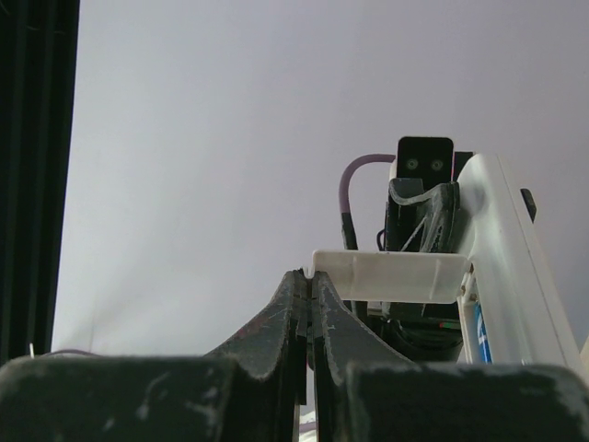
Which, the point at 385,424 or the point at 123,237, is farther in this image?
the point at 123,237

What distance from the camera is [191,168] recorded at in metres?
0.700

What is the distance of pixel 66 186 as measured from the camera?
2.505 feet

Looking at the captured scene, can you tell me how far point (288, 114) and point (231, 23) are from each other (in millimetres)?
164

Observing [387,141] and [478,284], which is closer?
[478,284]

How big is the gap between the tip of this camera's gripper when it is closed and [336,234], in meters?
0.527

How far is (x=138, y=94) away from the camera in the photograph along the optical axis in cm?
68.7

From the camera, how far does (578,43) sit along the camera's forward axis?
52.9 centimetres

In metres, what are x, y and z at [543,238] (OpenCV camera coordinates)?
(0.392, 0.027, 0.598)

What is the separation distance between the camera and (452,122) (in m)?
0.591

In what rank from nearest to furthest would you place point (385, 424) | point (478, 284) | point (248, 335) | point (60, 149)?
point (385, 424)
point (248, 335)
point (478, 284)
point (60, 149)

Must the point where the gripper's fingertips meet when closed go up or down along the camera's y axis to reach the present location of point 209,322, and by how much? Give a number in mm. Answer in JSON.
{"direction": "down", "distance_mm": 172}

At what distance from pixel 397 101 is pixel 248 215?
30.8 centimetres

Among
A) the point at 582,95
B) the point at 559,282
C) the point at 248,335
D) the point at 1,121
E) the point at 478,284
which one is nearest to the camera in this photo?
the point at 248,335

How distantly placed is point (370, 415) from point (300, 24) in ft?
2.148

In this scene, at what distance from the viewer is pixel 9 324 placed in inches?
84.20

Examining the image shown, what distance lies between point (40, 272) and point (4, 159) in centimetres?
63.4

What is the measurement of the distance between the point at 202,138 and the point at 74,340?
51.9cm

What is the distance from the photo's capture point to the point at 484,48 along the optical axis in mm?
558

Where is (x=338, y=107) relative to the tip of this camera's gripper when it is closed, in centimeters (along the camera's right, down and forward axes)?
(6.3, -20.0, 47.4)

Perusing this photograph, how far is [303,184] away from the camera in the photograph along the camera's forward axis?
664 millimetres

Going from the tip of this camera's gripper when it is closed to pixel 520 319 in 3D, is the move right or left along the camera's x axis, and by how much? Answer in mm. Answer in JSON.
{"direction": "right", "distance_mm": 58}

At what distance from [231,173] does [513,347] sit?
61.3 centimetres

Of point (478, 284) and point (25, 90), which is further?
point (25, 90)

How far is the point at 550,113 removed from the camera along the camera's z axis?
1.827 ft

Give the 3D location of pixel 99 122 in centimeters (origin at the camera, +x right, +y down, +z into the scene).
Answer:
(-33.9, -17.3, 71.6)

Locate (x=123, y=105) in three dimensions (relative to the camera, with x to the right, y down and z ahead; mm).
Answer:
(-290, -197, 698)
